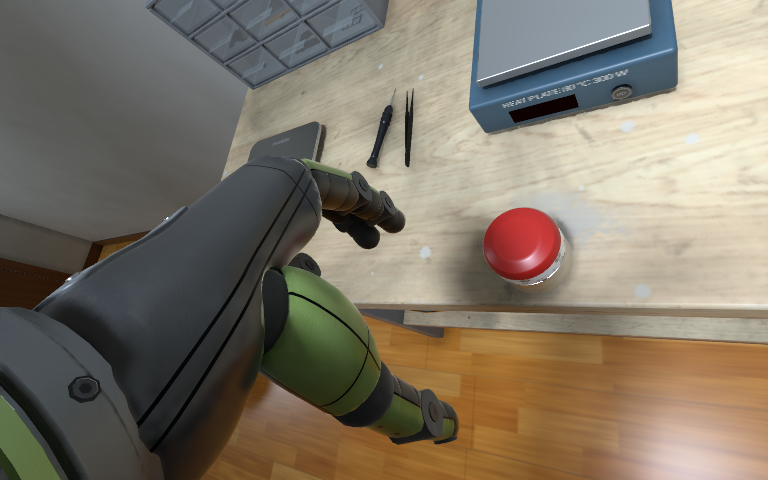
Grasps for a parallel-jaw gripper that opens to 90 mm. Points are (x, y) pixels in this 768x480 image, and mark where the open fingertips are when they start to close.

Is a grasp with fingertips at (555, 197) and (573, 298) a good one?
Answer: No

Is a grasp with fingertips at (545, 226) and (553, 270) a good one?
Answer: No

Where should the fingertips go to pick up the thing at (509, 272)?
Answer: [[490, 284], [569, 219]]

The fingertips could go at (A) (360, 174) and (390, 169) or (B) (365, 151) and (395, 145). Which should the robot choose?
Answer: B

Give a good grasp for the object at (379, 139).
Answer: [[371, 137], [395, 139]]

